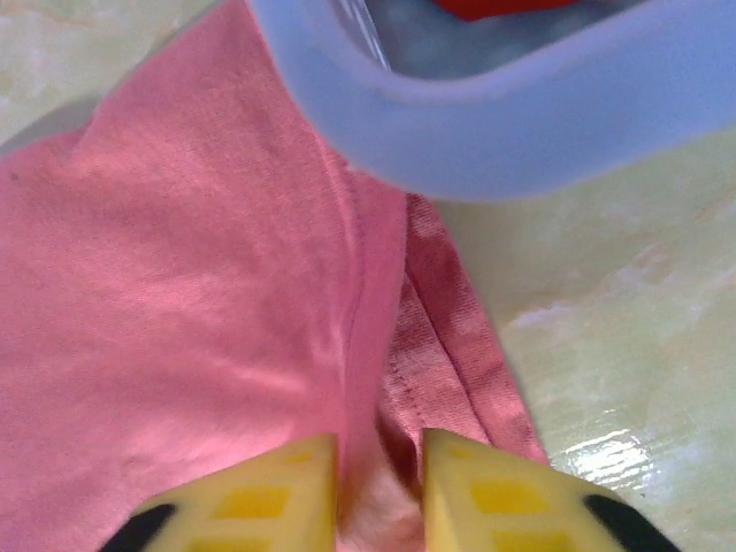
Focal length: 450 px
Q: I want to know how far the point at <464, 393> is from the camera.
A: approximately 12.5 centimeters
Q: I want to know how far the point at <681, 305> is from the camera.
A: approximately 11.3 centimeters
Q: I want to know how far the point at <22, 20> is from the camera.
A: approximately 13.1 centimeters
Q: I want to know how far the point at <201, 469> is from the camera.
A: approximately 14.4 centimeters
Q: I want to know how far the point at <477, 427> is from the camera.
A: approximately 12.6 centimeters
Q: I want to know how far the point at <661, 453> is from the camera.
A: approximately 11.9 centimeters
